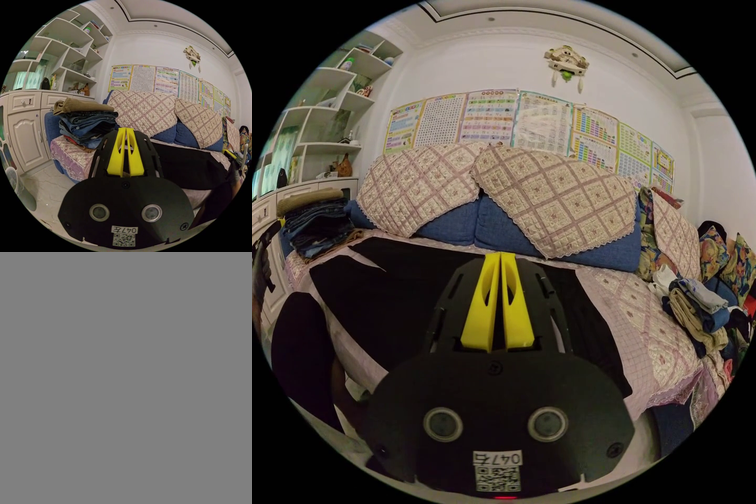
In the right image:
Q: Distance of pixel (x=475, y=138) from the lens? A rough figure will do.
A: ~44 in
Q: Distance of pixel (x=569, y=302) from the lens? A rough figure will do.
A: ~19 in
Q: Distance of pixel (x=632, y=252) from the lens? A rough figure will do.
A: ~31 in
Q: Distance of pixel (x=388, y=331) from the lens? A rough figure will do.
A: ~10 in
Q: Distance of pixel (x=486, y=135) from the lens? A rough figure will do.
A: ~43 in
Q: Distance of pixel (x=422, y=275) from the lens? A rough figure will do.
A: ~20 in
